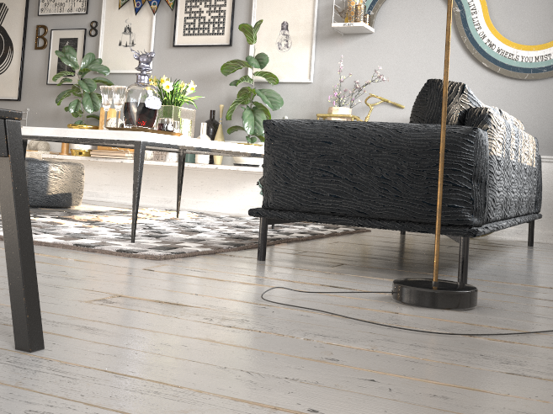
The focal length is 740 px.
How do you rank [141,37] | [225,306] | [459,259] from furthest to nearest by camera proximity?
[141,37]
[459,259]
[225,306]

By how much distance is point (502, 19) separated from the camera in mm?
5219

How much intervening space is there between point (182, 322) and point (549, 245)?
373 centimetres

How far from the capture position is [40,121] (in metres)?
7.08

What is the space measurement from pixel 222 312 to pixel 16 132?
76 cm

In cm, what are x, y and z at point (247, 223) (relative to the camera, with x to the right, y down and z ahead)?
(-18, 10, 486)

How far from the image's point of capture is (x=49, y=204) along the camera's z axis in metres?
5.30

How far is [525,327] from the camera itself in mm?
2005

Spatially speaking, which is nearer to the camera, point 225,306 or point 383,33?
point 225,306

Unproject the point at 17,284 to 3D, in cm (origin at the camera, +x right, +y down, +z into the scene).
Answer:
(-49, 15, 144)

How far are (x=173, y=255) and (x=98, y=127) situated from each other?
3.84 m

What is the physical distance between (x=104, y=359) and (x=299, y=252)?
2153mm

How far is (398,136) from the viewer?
2.79 metres

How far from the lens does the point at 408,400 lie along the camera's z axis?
1.30 meters

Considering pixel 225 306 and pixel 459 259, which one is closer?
pixel 225 306

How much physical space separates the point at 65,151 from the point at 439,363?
18.3ft

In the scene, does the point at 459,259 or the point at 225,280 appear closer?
the point at 225,280

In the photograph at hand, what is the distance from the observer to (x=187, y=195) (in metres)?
6.38

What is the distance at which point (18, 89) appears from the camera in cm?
715

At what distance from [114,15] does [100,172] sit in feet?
4.69

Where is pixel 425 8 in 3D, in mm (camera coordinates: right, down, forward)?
(1119, -1484, 5458)

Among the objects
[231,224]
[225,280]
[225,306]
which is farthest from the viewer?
[231,224]

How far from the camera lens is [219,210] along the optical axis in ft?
20.4
